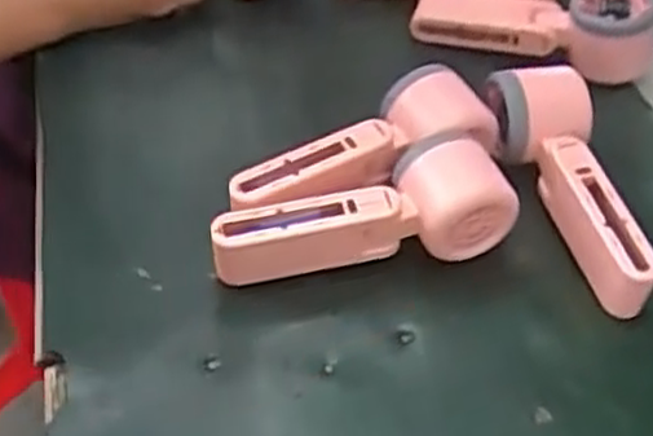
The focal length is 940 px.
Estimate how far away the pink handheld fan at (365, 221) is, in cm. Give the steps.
Edge pixels: (217, 277), (510, 183)
Physical span ≈ 17.4 cm
Span in pixels = sqrt((510 - 217)^2 + (277 - 183)^2) = 308 px
Distance = focal length * physical span / span in pixels = 940 * 17.4 / 308 = 53.1 cm
